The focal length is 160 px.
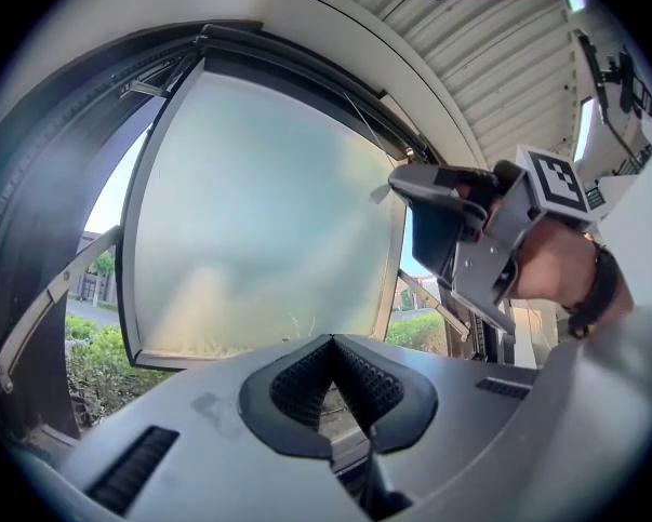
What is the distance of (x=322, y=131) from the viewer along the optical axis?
0.426 meters

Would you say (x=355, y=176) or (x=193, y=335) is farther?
(x=355, y=176)

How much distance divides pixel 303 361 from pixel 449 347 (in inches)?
22.23

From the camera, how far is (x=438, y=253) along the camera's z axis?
0.141m

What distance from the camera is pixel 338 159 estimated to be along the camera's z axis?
0.468 meters

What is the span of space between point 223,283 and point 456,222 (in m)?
0.430

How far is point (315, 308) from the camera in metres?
0.476

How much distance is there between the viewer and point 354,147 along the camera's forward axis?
49.1 cm

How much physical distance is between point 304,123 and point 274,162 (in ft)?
0.553

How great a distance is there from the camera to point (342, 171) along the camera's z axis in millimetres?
480

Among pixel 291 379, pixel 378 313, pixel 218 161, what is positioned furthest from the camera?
pixel 378 313

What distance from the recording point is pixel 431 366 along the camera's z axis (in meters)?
0.061

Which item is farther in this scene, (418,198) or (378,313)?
(378,313)

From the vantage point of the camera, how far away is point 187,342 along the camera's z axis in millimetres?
300

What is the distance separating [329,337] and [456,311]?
49.8cm

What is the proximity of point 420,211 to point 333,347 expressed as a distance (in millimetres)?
145

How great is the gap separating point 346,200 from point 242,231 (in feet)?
1.058

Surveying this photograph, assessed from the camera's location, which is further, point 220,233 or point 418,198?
point 220,233

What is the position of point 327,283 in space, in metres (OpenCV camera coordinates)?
(0.003, 0.069, 0.490)

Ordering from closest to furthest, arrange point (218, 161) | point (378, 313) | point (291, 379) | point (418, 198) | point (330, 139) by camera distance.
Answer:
point (291, 379) < point (418, 198) < point (218, 161) < point (330, 139) < point (378, 313)

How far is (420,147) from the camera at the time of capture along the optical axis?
506 millimetres

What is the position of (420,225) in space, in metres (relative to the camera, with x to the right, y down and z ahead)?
(0.095, -0.035, 0.149)

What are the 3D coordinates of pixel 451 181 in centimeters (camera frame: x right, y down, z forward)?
(10.6, -6.7, 10.9)
